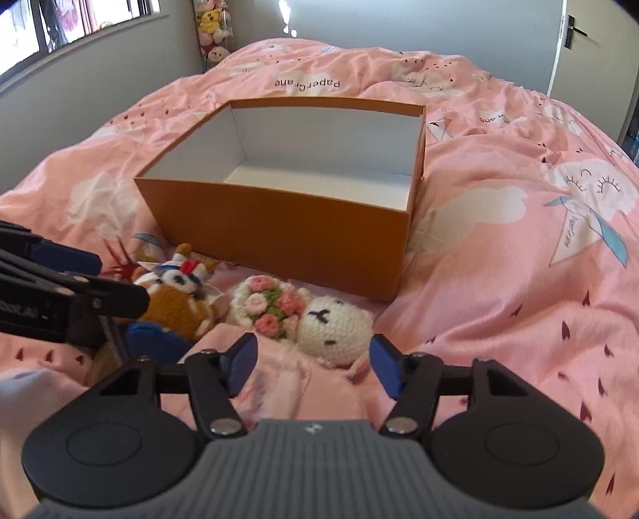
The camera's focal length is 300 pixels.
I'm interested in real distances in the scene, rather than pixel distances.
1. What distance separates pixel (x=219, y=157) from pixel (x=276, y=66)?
47.2 centimeters
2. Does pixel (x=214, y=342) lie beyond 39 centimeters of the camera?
no
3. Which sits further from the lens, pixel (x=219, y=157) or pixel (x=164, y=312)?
pixel (x=219, y=157)
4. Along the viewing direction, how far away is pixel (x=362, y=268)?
26.4 centimeters
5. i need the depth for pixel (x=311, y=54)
98.0 centimeters
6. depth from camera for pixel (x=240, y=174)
46.7 centimeters
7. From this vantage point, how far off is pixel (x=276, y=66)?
69.5 centimeters
